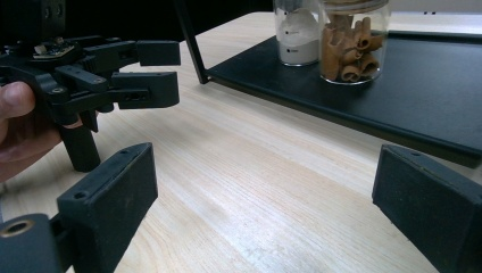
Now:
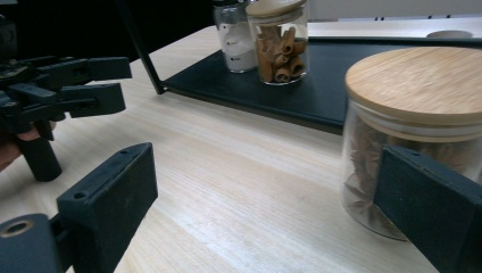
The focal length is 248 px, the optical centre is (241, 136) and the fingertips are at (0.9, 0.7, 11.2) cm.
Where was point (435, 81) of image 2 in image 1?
out of view
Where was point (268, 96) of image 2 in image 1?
[332, 96]
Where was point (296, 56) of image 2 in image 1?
[368, 52]
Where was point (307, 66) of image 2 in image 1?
[381, 65]
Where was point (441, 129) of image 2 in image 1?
out of view
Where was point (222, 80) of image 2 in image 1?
[275, 73]
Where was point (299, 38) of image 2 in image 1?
[376, 31]
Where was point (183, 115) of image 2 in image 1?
[232, 111]
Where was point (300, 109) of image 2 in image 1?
[371, 116]
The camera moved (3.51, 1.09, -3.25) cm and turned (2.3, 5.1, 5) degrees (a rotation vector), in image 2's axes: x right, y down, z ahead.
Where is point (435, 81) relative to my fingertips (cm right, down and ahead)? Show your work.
In image 1: out of view, so can't triangulate
Depth by eye ≈ 11.7 cm
Right of the camera ≈ 9.3 cm
Down from the camera ≈ -2.7 cm
From the fingertips = (right, down, depth) − fingertips = (9.3, -2.7, 11.7) − (0.9, 0.7, 11.2) = (8.4, -3.4, 0.5) cm
Would the fingertips close on that exact spot? no
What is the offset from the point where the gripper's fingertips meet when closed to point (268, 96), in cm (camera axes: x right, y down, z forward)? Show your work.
In image 1: (332, 96)
Lens distortion: small
Without the rotation = (332, 96) rotated by (-2.3, -5.1, -5) degrees = (304, 101)
Shift in x = 304 − 268 = 36 px
Pixels from centre = 304 − 241 = 63 px
Depth = (focal length × move right − pixels from centre × move ahead) / shift = (248 × 3.51 − 63 × (-3.25)) / 36 = (870.48 − (-204.75)) / 36 = 1075.23 / 36 = 29.9 cm
Right of the camera = (x − centre x) × depth / focal length = (268 − 241) × 29.9 / 248 = 3.3 cm
Down from the camera = (y − centre y) × depth / focal length = (96 − 136) × 29.9 / 248 = -4.8 cm
From the fingertips = (right, down, depth) − fingertips = (3.3, -4.8, 29.9) − (0.9, 0.7, 11.2) = (2.4, -5.5, 18.7) cm
Would the fingertips close on that exact spot? no
